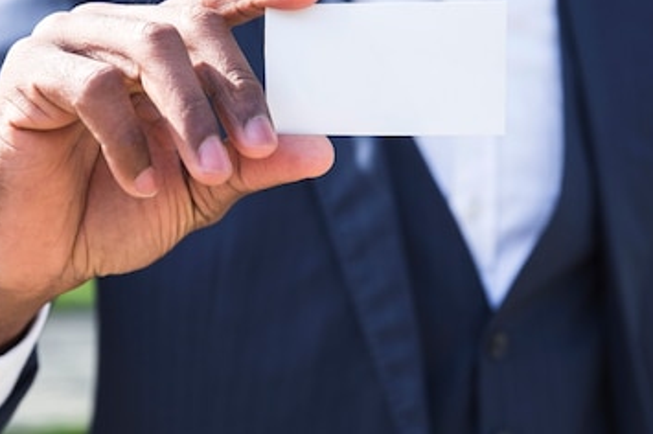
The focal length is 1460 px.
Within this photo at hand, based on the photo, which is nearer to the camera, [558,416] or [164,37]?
[164,37]

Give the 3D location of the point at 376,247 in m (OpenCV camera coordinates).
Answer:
(0.06, 0.04, 1.75)

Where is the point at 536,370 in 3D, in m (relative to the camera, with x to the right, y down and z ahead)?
(0.27, 0.20, 1.87)

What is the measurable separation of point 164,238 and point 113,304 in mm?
451

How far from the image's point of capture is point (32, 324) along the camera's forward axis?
151 cm

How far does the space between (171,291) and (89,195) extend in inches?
15.8

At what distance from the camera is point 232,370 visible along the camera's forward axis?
1767 mm

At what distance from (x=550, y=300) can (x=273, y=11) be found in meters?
0.78

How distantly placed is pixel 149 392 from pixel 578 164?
63 cm

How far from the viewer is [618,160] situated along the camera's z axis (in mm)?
1935

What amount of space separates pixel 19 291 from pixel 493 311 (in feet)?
2.14

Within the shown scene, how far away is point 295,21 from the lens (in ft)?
4.21

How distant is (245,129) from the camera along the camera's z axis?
1189 mm

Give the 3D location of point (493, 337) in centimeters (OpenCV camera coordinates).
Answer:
(21, 15, 183)

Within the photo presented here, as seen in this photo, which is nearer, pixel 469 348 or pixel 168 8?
pixel 168 8

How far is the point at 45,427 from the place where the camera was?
852cm

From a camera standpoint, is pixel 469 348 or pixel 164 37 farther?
pixel 469 348

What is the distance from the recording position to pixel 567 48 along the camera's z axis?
1.99 meters

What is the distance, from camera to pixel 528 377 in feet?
6.12

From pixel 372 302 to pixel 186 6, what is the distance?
605mm

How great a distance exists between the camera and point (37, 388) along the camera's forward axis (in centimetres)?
1003
